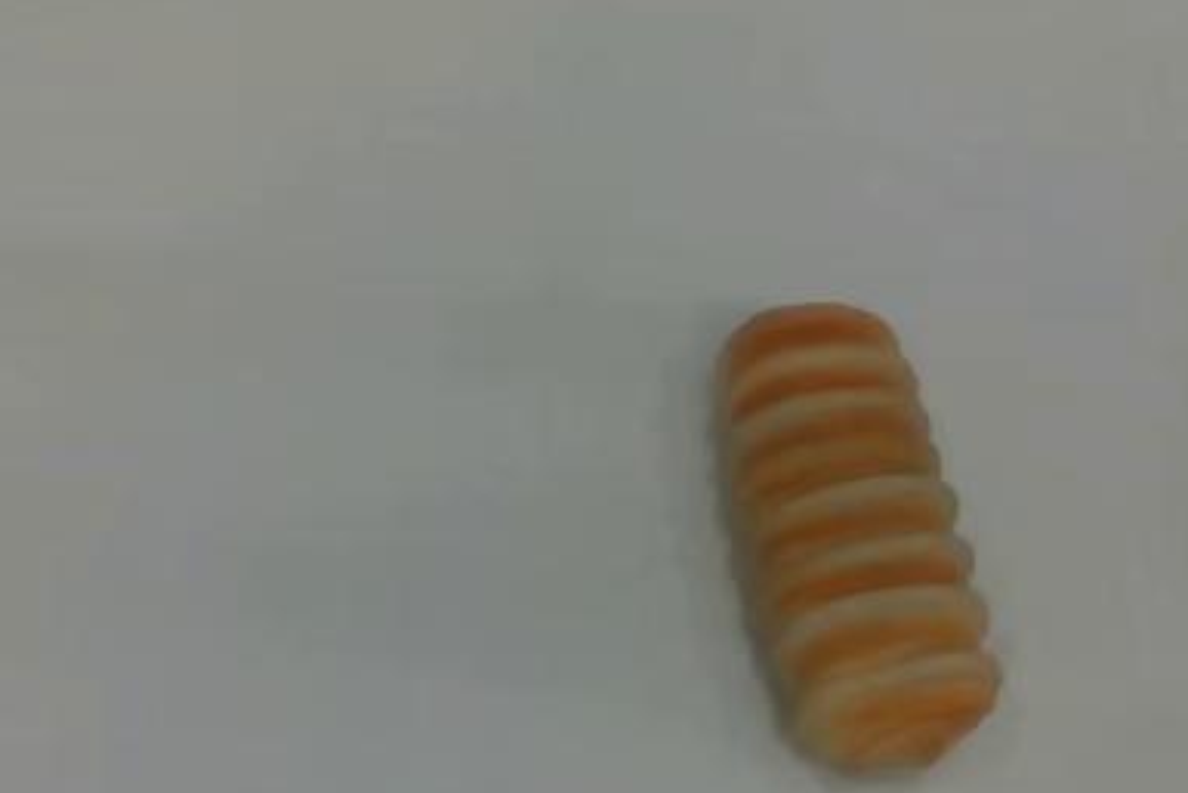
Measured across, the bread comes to 6.9cm.
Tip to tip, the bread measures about 14.6cm.
